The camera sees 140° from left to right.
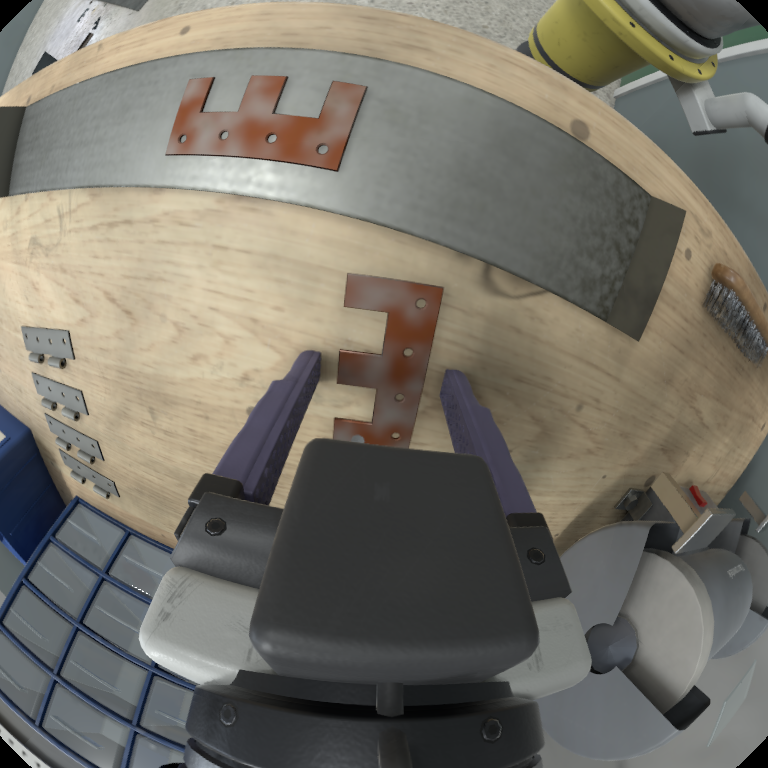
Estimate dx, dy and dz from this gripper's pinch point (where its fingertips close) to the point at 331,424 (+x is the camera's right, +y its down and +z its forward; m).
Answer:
(-0.030, 0.030, 0.016)

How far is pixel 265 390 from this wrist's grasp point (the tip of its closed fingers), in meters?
0.069

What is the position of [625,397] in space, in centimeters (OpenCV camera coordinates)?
(16.8, 0.9, 17.3)

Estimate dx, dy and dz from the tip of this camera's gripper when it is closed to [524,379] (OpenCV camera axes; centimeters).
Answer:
(8.2, 0.3, 0.0)

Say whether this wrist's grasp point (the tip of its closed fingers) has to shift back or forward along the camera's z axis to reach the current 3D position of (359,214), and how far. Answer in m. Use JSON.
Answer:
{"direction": "back", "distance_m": 0.039}

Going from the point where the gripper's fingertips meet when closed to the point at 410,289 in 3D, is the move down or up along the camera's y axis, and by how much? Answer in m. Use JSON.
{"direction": "up", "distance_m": 0.040}

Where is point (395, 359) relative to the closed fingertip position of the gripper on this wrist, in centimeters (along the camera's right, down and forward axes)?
(0.7, -0.7, -0.6)

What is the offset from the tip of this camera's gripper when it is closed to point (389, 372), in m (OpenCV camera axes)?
(0.004, -0.001, -0.003)

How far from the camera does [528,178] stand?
11.7cm

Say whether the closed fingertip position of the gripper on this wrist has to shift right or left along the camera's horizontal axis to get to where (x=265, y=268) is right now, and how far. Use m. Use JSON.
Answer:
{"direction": "left", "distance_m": 0.058}

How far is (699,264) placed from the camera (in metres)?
0.125

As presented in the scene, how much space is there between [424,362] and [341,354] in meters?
0.043

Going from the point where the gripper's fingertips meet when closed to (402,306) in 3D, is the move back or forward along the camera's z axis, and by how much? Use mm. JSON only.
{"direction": "back", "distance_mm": 19}

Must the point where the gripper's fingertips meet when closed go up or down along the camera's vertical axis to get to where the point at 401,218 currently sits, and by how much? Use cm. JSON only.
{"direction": "up", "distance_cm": 7.0}

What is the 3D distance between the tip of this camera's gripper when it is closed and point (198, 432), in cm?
13.6

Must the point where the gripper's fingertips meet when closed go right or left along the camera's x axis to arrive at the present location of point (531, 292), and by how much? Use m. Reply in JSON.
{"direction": "right", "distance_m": 0.077}

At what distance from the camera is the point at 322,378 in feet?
0.559

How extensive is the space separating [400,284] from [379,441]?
9.3cm

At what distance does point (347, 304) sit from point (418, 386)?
5.8 centimetres

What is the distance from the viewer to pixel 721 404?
17.6cm
